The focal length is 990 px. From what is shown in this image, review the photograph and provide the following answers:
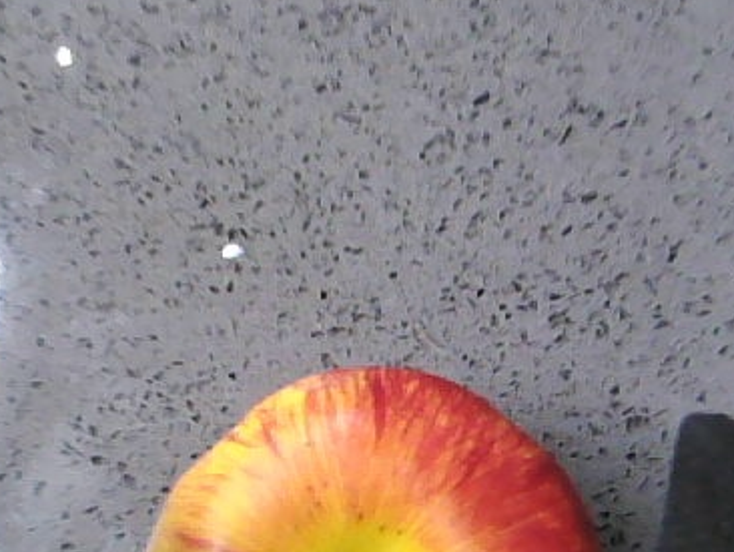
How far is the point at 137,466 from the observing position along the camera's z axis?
0.675 ft

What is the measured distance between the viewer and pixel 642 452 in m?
0.20

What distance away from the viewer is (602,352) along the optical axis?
21.1cm

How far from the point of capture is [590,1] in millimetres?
239

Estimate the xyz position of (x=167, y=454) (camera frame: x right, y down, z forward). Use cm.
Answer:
(-4.2, 3.7, 20.7)

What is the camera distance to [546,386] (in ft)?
0.69

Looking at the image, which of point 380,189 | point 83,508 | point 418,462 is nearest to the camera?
point 418,462

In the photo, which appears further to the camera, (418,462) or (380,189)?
(380,189)

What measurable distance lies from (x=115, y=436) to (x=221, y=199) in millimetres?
57

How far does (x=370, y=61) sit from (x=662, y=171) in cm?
7.2

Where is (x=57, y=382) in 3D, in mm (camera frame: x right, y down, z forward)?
(-67, 23, 212)

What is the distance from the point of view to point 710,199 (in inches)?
8.73

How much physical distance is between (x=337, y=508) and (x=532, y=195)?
10.5 centimetres

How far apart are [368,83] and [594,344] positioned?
0.262ft

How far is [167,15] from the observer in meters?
0.24

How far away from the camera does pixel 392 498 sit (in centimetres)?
14.1

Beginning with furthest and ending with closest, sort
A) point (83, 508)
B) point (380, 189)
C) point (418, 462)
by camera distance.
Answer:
point (380, 189), point (83, 508), point (418, 462)

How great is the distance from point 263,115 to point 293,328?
53mm

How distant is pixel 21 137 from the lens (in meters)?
0.23

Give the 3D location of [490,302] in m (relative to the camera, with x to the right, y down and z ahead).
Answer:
(0.026, 0.006, 0.215)

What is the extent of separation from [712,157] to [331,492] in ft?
0.43

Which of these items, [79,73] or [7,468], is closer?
[7,468]

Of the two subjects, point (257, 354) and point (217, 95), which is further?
point (217, 95)
